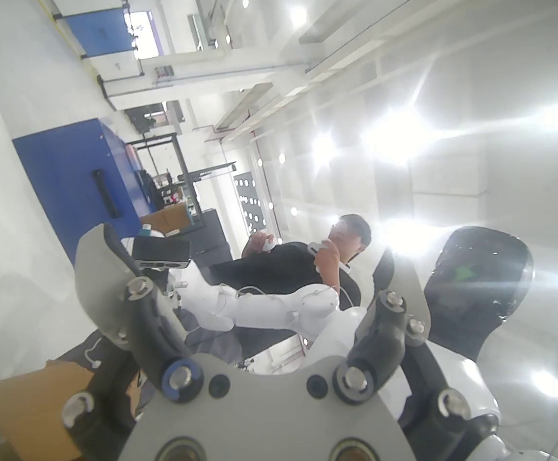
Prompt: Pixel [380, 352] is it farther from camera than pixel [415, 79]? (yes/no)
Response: No

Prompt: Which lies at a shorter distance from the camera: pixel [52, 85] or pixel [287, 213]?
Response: The nearer one is pixel [52, 85].

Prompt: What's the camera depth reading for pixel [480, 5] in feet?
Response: Estimated at 10.9 feet.

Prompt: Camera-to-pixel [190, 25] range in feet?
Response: It's about 18.5 feet away.

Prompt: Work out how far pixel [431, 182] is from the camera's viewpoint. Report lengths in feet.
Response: I'd estimate 15.9 feet.

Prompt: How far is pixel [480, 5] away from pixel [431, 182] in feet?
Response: 10.1 feet or so.

